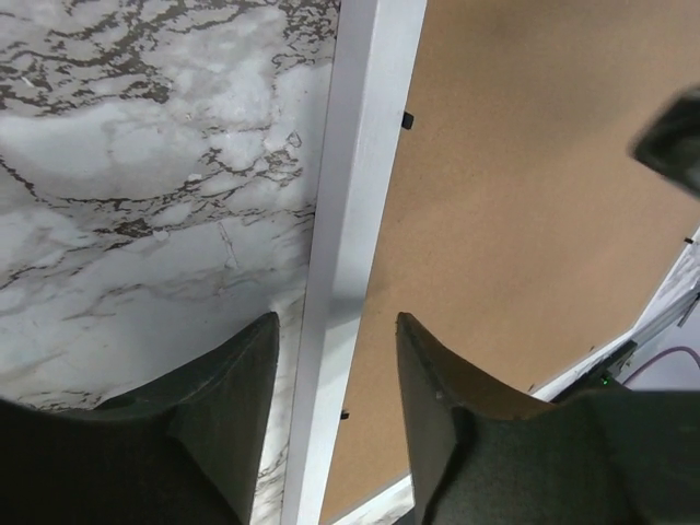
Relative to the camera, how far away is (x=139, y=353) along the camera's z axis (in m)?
0.13

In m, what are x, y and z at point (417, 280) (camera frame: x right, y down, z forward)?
(0.026, 0.005, 0.174)

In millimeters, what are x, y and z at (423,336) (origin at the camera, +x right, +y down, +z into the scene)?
(19, 19, 118)

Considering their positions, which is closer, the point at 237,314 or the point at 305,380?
the point at 237,314

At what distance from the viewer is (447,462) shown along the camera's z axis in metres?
0.07

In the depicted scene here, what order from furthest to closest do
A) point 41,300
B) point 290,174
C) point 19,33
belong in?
point 290,174
point 41,300
point 19,33

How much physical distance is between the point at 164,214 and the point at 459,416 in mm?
85

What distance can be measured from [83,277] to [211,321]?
4.0 centimetres

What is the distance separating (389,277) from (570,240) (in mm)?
146

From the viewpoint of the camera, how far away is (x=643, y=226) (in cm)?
32.5

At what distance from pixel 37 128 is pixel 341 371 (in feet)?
0.40

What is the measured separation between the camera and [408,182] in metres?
0.14

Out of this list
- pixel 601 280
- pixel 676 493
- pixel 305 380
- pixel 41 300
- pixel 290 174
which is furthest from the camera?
pixel 601 280

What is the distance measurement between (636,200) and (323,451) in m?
0.26

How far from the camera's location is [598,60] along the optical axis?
0.17 meters

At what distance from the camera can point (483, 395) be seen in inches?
3.03

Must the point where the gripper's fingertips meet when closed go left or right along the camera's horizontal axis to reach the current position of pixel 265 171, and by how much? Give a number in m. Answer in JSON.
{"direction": "left", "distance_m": 0.018}

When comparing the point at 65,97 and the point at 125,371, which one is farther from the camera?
the point at 125,371

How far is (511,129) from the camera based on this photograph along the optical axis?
0.528 ft

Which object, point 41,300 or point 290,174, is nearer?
point 41,300

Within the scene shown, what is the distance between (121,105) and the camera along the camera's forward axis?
0.295 ft

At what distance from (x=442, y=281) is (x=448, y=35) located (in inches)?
3.89

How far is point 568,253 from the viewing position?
0.848 feet

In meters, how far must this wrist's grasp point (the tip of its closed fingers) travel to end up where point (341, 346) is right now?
0.01

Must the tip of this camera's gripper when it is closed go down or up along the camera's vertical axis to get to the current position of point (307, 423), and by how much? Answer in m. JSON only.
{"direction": "down", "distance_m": 0.047}

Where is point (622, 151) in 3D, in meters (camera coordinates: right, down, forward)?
(0.148, -0.064, 0.234)

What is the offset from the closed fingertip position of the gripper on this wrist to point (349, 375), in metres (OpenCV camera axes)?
(0.005, 0.027, 0.033)
